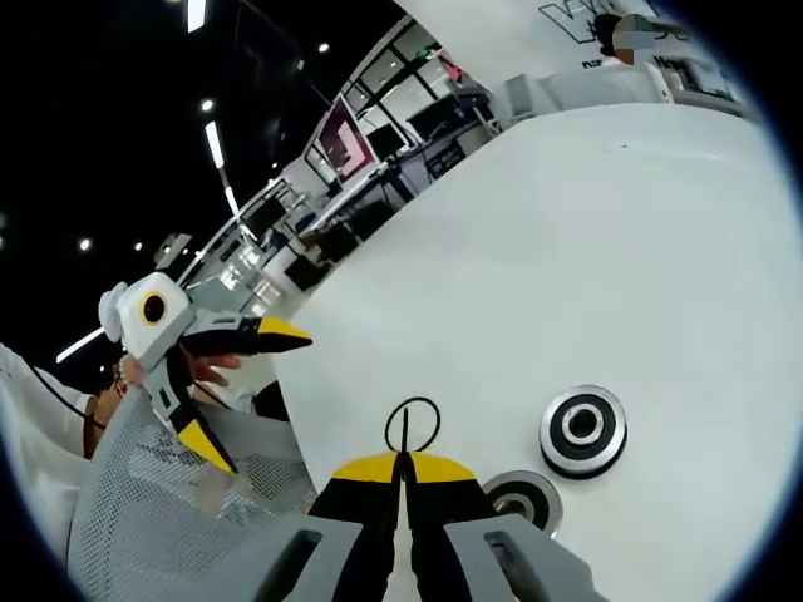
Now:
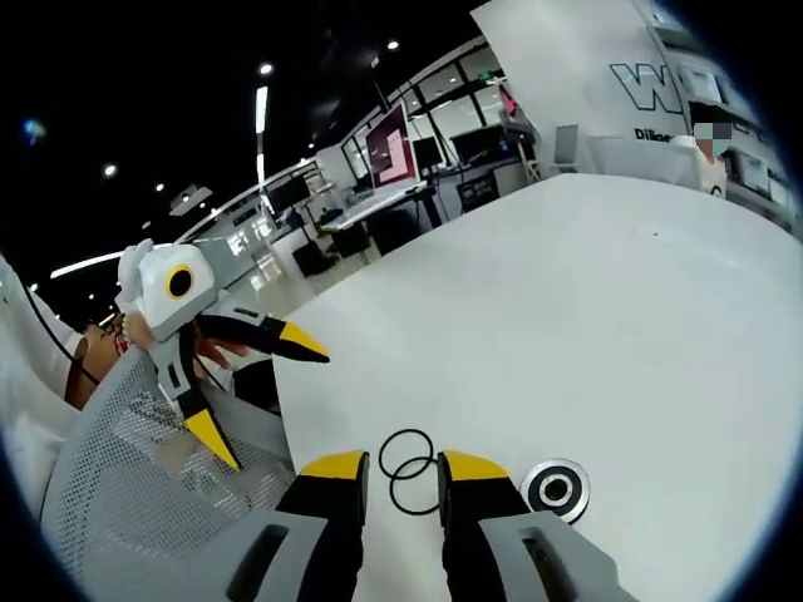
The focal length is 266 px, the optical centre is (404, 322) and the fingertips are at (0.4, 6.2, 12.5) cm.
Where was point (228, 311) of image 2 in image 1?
[208, 325]
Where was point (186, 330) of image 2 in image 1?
[173, 355]
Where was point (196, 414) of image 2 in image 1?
[186, 427]
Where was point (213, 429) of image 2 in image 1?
[204, 437]
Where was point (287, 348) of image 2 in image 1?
[269, 341]
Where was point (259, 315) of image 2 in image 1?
[235, 319]
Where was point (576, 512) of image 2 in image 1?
[612, 448]
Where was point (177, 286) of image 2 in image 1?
[152, 313]
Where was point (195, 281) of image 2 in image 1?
[168, 304]
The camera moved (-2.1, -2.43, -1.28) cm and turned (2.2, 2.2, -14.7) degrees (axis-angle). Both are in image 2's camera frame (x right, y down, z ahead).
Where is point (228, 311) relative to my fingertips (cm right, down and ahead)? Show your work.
Same point in image 1: (208, 325)
Lens distortion: too large to triangulate
Depth ≈ 20.5 cm
Right of the camera ≈ -16.0 cm
Down from the camera ≈ -1.0 cm
From the fingertips = (right, down, depth) − fingertips = (-16.0, -1.0, 20.5) − (0.4, 6.2, 12.5) = (-16.4, -7.2, 8.0) cm
Would the fingertips close on that exact spot? no
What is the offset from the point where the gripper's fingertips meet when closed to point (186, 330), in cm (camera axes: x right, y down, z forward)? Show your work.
Same point in image 1: (173, 355)
Lens distortion: too large to triangulate
Depth ≈ 18.1 cm
Right of the camera ≈ -19.8 cm
Down from the camera ≈ 0.7 cm
From the fingertips = (right, down, depth) − fingertips = (-19.8, 0.7, 18.1) − (0.4, 6.2, 12.5) = (-20.2, -5.5, 5.6) cm
Would the fingertips close on that exact spot? no
